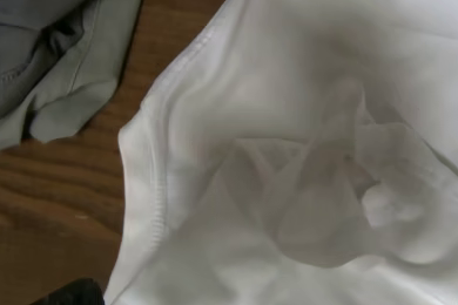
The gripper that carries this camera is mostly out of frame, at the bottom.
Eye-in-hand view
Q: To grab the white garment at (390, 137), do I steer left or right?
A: right
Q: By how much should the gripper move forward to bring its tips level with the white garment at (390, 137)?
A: 13.3 cm
